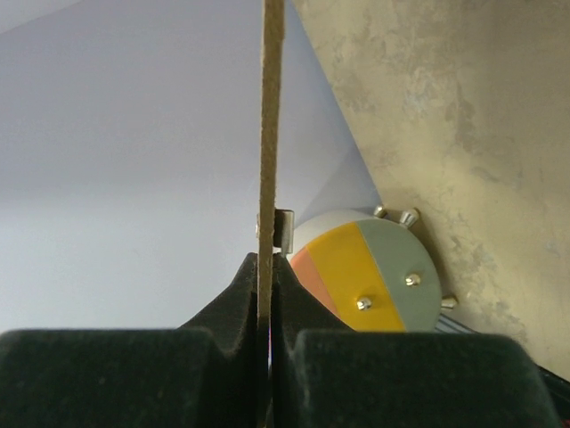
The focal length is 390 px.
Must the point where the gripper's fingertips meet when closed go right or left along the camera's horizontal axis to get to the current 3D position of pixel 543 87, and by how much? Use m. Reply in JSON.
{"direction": "right", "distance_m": 0.203}

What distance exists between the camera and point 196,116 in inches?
26.11

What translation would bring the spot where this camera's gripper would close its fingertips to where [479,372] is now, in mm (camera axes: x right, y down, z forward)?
(24, -5, -117)

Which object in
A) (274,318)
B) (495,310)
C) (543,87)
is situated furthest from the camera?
(495,310)

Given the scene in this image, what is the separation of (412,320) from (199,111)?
482 mm

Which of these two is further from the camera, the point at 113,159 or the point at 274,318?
the point at 113,159

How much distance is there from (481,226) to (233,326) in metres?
0.446

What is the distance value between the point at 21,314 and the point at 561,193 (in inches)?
30.24

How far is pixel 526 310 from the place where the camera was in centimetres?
45.2

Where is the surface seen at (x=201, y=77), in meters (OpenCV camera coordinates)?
(-0.143, -0.234, 0.661)

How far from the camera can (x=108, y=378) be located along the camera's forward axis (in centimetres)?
3.1

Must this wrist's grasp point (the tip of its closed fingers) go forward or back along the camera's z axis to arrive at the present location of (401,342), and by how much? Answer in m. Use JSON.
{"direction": "back", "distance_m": 0.115}

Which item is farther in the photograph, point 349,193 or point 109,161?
point 349,193

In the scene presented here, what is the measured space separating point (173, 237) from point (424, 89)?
457 millimetres

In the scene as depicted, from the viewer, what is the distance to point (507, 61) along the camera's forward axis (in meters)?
0.317

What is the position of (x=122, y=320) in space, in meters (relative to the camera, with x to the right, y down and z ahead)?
(-0.286, 0.187, 0.663)

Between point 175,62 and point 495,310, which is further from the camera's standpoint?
point 175,62

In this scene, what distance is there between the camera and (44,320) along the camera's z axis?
2.102 ft

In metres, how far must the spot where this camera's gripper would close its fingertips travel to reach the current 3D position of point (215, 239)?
0.546

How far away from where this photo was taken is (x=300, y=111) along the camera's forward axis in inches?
27.31

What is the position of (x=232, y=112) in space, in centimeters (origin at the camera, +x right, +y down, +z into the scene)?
(-9.3, -17.6, 67.3)

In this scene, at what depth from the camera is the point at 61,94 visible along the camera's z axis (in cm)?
62.3

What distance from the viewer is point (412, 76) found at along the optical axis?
0.440m

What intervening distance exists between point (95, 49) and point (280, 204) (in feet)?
1.328

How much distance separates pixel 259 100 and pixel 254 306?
619 mm

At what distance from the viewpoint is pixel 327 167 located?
28.12 inches

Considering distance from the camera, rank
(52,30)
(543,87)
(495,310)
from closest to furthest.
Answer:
(543,87)
(495,310)
(52,30)
